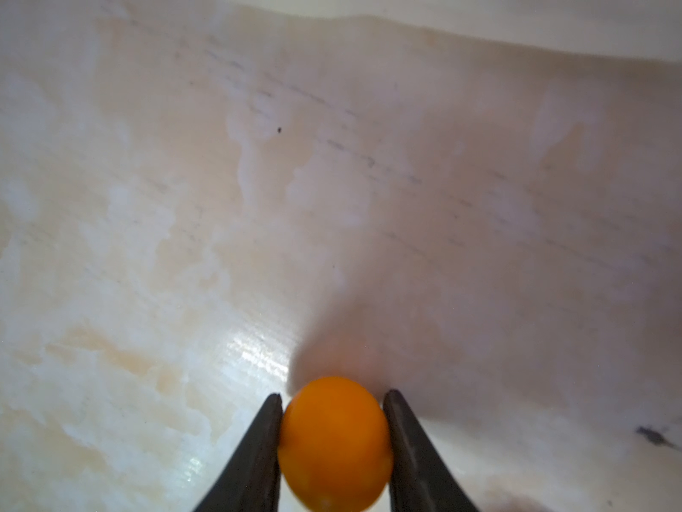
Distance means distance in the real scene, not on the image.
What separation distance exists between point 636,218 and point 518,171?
0.03 metres

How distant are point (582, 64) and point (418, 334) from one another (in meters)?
0.08

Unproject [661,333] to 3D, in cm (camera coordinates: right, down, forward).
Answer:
(9.0, 2.0, 8.3)

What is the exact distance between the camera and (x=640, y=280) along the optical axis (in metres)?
0.08

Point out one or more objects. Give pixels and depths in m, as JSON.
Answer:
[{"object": "orange tangerine", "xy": [335, 443], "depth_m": 0.075}]

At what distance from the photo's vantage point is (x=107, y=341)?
0.369 ft

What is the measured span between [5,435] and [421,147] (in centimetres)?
21.2

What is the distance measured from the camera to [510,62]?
0.08m

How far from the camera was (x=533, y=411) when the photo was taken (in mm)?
93

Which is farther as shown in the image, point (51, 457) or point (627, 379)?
point (51, 457)

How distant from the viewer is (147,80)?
0.09m

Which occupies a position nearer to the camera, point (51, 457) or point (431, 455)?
point (431, 455)

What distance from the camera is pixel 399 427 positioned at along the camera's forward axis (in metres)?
0.08

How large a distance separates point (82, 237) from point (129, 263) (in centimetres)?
2.1

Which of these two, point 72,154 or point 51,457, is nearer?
point 72,154

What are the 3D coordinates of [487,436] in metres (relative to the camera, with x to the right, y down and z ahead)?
(0.047, 0.054, 0.096)

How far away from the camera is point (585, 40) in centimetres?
7.0

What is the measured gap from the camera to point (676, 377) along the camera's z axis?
8.5 cm
